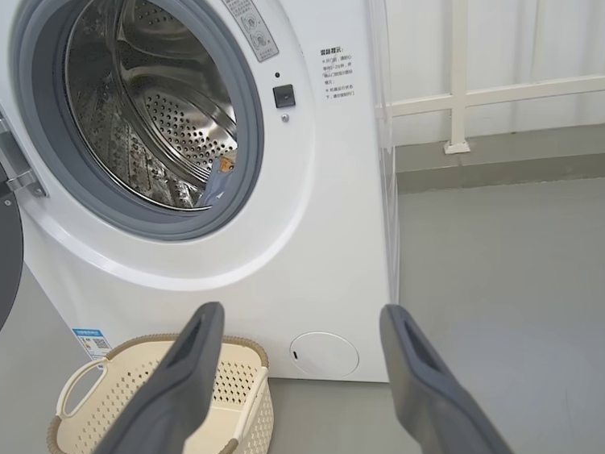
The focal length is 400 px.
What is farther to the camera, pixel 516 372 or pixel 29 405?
pixel 29 405

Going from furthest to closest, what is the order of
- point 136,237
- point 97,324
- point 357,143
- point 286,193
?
point 97,324 → point 136,237 → point 286,193 → point 357,143

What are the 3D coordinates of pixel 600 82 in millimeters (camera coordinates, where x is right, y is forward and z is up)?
(785, 1051, 380)

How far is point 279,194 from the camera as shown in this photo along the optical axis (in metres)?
0.496

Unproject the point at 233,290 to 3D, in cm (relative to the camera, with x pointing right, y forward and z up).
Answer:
(-10.0, 56.4, -9.4)

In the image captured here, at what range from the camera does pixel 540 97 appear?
1.097 metres

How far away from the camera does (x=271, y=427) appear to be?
56.4cm

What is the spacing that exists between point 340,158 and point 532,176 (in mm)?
881

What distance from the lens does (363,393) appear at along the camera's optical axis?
0.616m

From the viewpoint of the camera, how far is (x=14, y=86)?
0.492 m

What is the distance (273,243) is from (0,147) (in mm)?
394

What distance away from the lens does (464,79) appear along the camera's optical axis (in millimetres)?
1089

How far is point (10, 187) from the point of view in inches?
20.85

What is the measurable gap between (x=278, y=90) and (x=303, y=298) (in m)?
0.274

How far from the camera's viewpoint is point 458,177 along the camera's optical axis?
3.746ft

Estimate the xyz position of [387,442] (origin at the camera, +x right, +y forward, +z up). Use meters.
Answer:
(0.120, 0.537, -0.304)

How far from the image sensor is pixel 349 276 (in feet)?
1.686

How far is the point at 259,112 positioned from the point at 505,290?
1.956ft

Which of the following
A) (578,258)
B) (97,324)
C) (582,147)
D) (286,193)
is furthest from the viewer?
(582,147)

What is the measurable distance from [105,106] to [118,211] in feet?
0.945

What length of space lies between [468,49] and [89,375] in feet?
4.045

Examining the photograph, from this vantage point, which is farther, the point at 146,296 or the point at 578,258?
the point at 578,258

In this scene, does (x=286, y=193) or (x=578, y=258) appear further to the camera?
(x=578, y=258)
